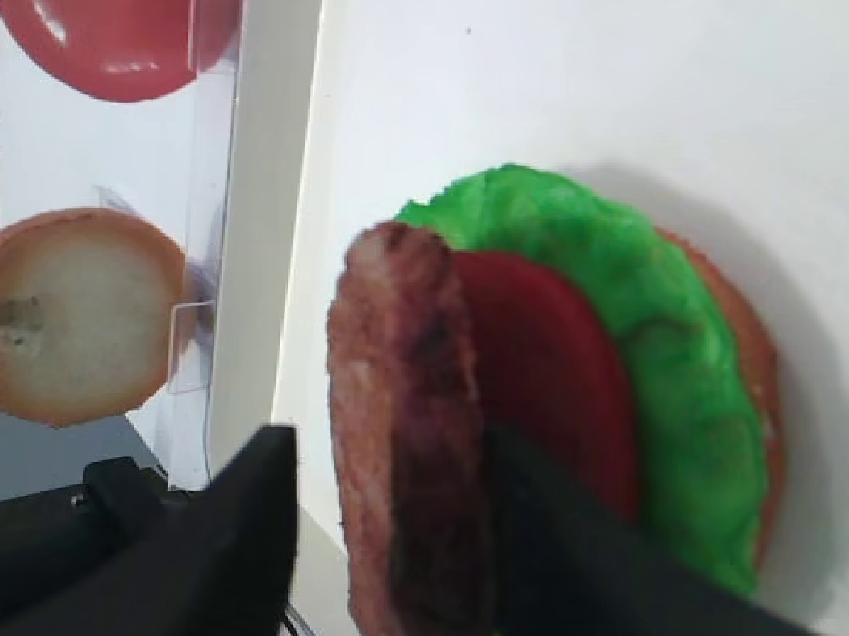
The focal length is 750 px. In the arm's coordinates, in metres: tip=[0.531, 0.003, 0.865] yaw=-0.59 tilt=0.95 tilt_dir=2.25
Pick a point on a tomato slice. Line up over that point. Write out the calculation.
Tomato slice: pixel (550, 373)
Going straight down, the gripper lands at: (654, 407)
Gap right in the picture ≈ 0.003 m
Gap up in the picture ≈ 0.013 m
Picture right, in the arm's axes = (cos(yaw), sin(yaw)) = (cos(-0.59), sin(-0.59)) = (0.831, -0.556)
Picture up, in the arm's axes = (-sin(yaw), cos(yaw)) = (0.556, 0.831)
Move = gap right · picture right + gap up · picture up = 0.003 · (0.831, -0.556) + 0.013 · (0.556, 0.831) = (0.010, 0.009) m
Target = tip + move = (0.531, 0.003) + (0.010, 0.009) = (0.541, 0.012) m
Distance to move = √(0.010² + 0.009²) = 0.013 m
Lined up before moving (within 0.02 m)? 0.013 < 0.02, so yes
